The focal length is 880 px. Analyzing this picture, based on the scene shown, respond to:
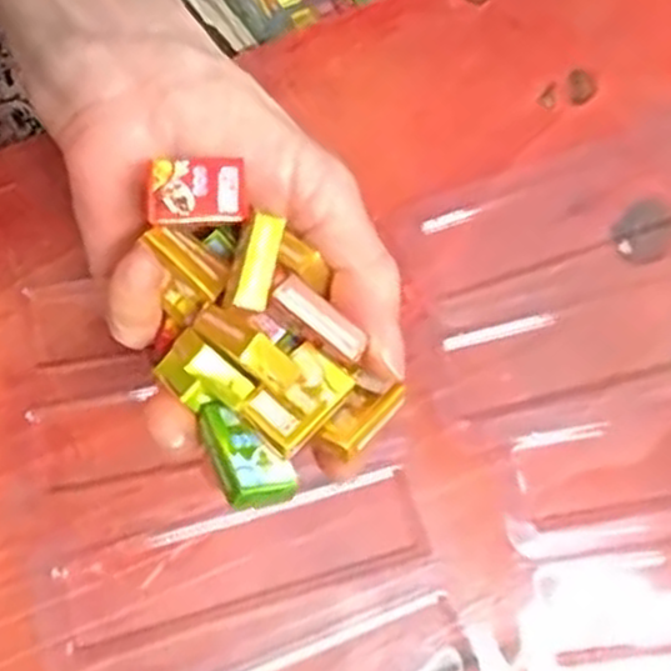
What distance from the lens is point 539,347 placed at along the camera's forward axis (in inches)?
13.31

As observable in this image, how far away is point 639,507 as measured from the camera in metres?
0.335

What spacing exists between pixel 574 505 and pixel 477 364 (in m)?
0.055

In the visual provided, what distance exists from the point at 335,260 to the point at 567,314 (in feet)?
0.470

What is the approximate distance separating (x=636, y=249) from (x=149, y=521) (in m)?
0.205

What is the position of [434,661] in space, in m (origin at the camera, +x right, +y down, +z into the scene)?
(0.029, 0.104, 0.314)

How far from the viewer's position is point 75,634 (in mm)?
296

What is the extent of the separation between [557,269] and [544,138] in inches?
2.04

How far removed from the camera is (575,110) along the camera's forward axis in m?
0.358

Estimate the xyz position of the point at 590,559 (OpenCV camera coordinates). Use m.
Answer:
(0.081, 0.072, 0.326)

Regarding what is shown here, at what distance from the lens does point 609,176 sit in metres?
0.357

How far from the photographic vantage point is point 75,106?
0.233 metres

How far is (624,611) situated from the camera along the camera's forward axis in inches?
12.85

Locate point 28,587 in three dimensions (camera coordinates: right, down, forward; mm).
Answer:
(-104, 85, 296)

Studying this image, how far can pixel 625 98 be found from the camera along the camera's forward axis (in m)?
0.364

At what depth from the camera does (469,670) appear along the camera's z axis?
12.33 inches
